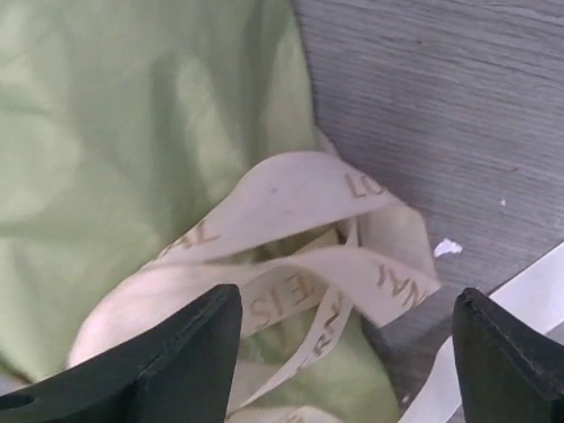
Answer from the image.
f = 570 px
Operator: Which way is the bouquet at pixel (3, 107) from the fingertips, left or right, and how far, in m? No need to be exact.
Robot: I need to move sideways to line up with the bouquet at pixel (3, 107), and the move is 0.08m left.
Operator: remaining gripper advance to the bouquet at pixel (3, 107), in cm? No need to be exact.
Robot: The fingertips would draw level with the bouquet at pixel (3, 107) after a forward move of 3cm.
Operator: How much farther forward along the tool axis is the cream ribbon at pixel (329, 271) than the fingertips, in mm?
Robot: The along-axis distance from the fingertips to the cream ribbon at pixel (329, 271) works out to 19mm.
